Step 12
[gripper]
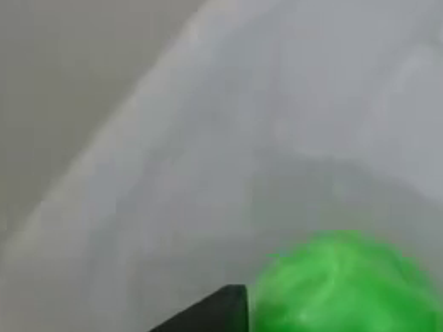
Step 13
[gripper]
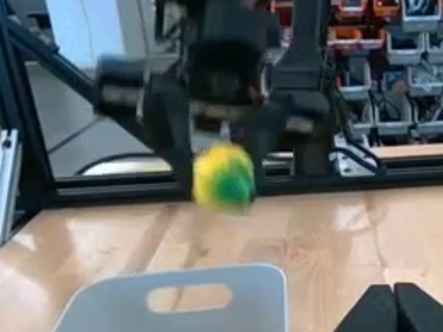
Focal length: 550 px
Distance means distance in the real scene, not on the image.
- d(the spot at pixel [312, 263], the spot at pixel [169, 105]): 20.9 cm
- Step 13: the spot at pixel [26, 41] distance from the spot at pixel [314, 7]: 32.5 cm
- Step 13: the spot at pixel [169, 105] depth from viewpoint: 42.7 cm
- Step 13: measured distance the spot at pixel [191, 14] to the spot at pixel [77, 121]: 389.3 cm
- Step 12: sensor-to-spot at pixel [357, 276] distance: 11.1 cm
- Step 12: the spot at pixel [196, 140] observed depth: 15.4 cm
